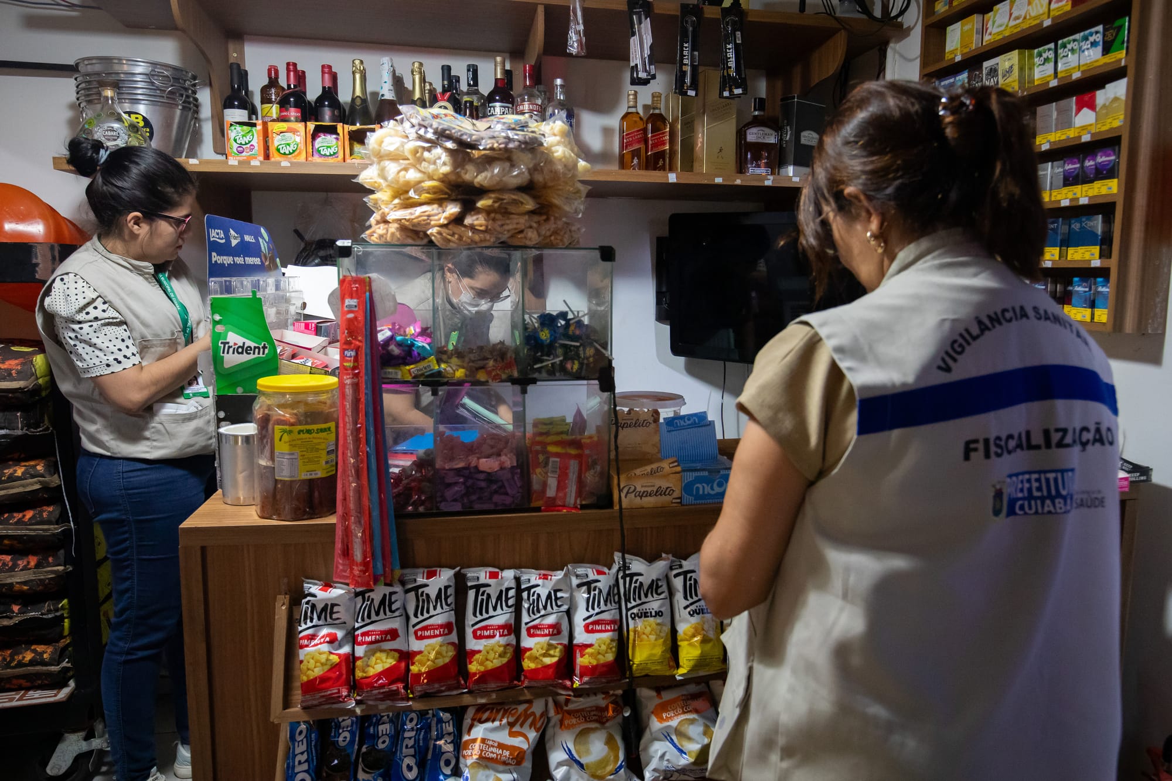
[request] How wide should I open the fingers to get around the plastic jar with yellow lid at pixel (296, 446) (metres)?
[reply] 0.15
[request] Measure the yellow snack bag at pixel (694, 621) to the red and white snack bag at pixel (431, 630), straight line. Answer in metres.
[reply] 0.53
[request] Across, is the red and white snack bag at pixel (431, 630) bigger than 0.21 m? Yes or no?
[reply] No.
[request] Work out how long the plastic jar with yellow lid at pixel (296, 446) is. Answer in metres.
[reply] 0.28
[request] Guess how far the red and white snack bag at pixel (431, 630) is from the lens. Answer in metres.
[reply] 1.89
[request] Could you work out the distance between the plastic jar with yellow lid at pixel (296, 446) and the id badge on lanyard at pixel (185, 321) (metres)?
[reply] 0.82
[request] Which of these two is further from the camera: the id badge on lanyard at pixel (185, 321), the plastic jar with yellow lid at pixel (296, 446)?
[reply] id badge on lanyard
